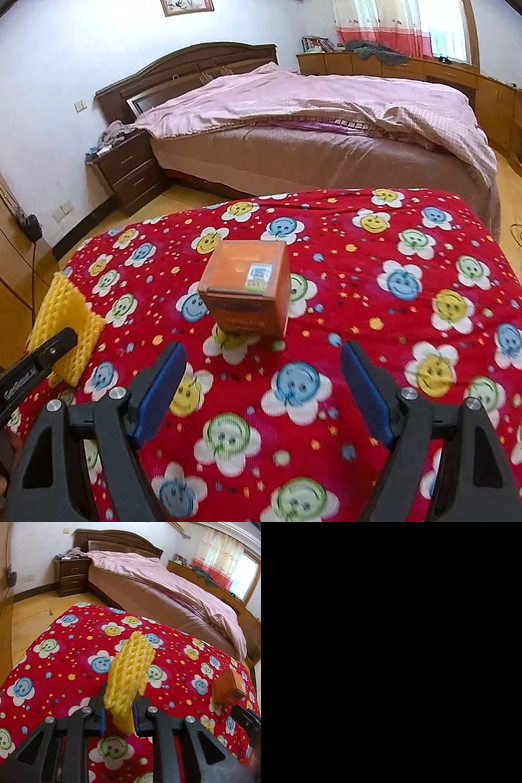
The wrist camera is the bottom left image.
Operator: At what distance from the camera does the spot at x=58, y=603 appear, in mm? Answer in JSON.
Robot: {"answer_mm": 1206}
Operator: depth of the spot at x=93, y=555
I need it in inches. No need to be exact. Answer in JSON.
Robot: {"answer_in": 47}
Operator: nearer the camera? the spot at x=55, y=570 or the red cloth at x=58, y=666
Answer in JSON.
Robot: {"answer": "red cloth at x=58, y=666"}
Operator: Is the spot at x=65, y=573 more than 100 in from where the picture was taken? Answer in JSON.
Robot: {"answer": false}
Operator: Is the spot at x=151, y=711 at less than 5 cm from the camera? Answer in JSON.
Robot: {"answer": false}
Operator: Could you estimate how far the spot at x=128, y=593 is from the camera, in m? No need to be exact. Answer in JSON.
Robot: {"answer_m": 1.03}
